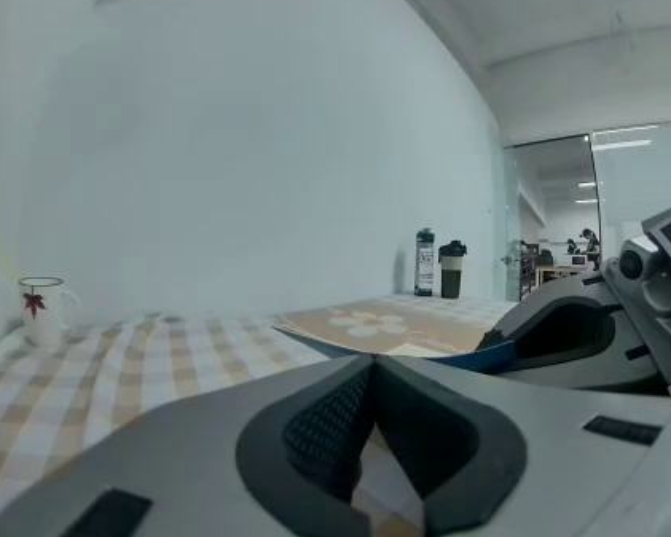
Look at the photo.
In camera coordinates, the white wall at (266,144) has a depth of 56.2 cm.
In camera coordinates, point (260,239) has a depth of 58.8 cm.
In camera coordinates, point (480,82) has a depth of 194.6 cm.
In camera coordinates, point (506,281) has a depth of 202.0 cm.
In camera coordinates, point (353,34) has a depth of 67.3 cm.
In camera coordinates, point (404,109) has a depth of 89.3 cm.
